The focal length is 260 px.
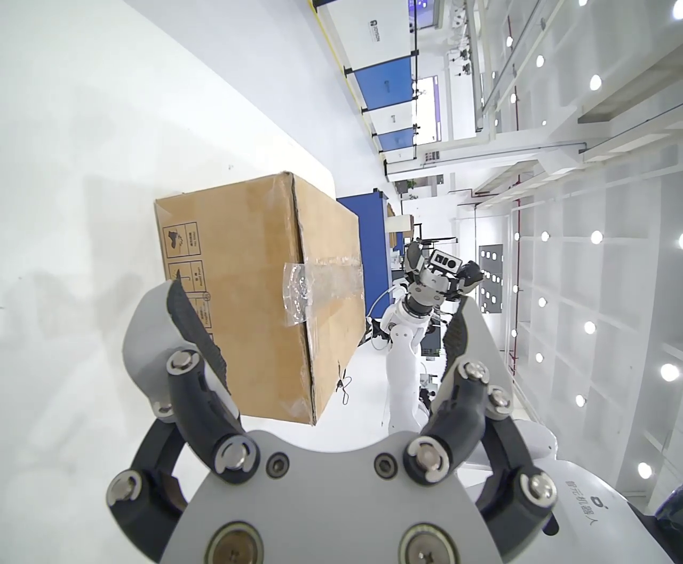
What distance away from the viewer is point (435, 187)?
7.963m

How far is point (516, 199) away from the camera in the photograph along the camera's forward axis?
829.0cm

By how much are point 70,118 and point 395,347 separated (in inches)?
23.43

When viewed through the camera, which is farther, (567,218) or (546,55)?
(567,218)

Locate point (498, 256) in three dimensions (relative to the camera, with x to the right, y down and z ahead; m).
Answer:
(5.614, -1.077, 8.472)

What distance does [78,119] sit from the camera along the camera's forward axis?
0.195 meters

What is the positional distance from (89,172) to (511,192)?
387.78 inches

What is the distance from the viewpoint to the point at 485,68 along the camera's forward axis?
5.612 metres

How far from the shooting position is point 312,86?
2548 millimetres

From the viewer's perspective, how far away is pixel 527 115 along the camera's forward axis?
6364 mm

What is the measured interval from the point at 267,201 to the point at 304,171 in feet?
1.660

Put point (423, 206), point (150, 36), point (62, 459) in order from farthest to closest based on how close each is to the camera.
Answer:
point (423, 206)
point (150, 36)
point (62, 459)

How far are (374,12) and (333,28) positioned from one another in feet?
1.729

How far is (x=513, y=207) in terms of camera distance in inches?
322.53

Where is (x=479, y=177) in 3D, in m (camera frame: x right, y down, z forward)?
(4.692, -3.552, 7.962)

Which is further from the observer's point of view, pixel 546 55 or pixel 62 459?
pixel 546 55

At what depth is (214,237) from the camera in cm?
24.9
